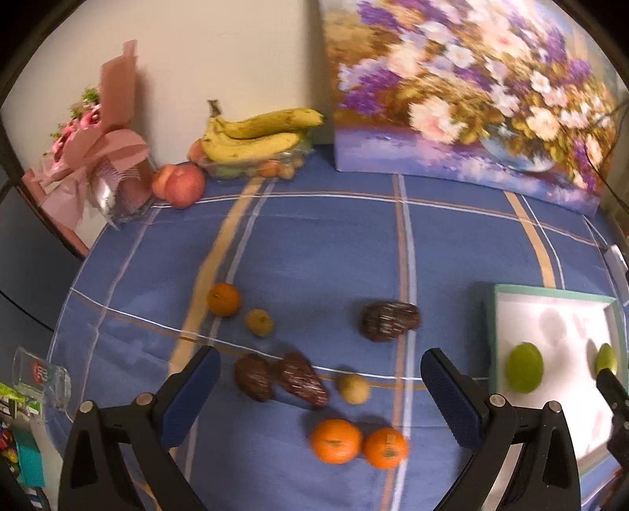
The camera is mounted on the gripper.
Q: Does the blue tablecloth seen at (x=334, y=252) appear closer to the camera than the oranges seen at (x=336, y=440) in this picture?
A: No
B: Yes
A: A: No
Q: How far back from the lens is point (x=364, y=341)?
A: 21.8 cm
B: 5.2 cm
C: 10.6 cm
D: 44.8 cm
A: A: 21.8 cm
Q: From the camera, how far is point (x=230, y=456)?
A: 16.9 cm
B: 46.4 cm
C: 28.0 cm
A: A: 16.9 cm
Q: How far does the blue tablecloth seen at (x=334, y=252) sit from point (x=269, y=278)?
A: 4.0 cm
B: 5.6 cm
C: 7.9 cm
D: 11.1 cm
A: C: 7.9 cm
Q: Camera-to-point (x=297, y=362) range?
A: 19.1 cm
B: 9.7 cm
A: A: 19.1 cm
Q: Are the camera and point (x=340, y=394) separated by more than 50 cm?
A: Yes
B: No
A: B: No
